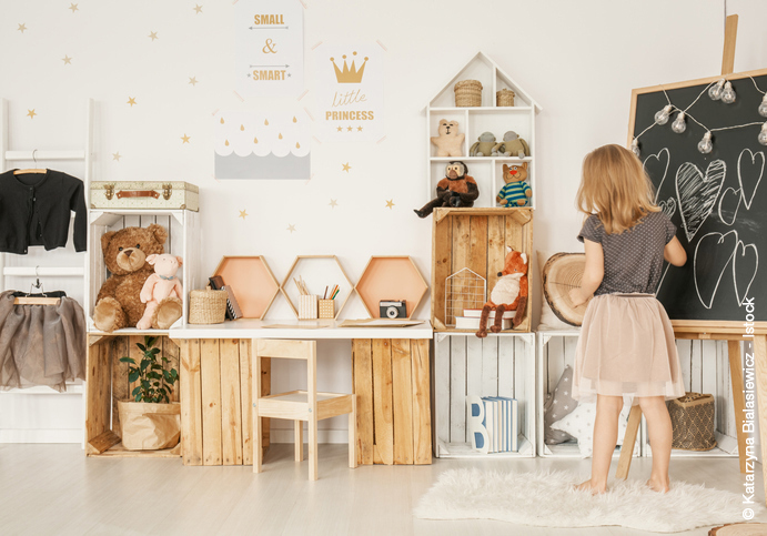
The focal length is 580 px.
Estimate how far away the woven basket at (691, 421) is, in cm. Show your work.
Opposite edges: (690, 392), (690, 450)
Actual size ≈ 27.1 cm
Size in the image = 450 − 392 = 58 px
Distance = focal length × actual size ÷ size in the image = 580 × 27.1 ÷ 58 = 271.0 cm
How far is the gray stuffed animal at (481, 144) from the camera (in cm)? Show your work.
Opposite edges: (471, 145), (495, 145)
Actual size ≈ 11.7 cm
Size in the image = 495 − 471 = 24 px
Distance = focal length × actual size ÷ size in the image = 580 × 11.7 ÷ 24 = 282.8 cm
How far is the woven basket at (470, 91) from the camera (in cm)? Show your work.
Opposite edges: (453, 89), (482, 88)
Actual size ≈ 14.4 cm
Size in the image = √((482 − 453)² + (89 − 88)²) = 29 px
Distance = focal length × actual size ÷ size in the image = 580 × 14.4 ÷ 29 = 288.0 cm
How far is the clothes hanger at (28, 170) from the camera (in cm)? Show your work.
Opposite edges: (13, 171), (47, 171)
Actual size ≈ 16.3 cm
Size in the image = 47 − 13 = 34 px
Distance = focal length × actual size ÷ size in the image = 580 × 16.3 ÷ 34 = 278.1 cm
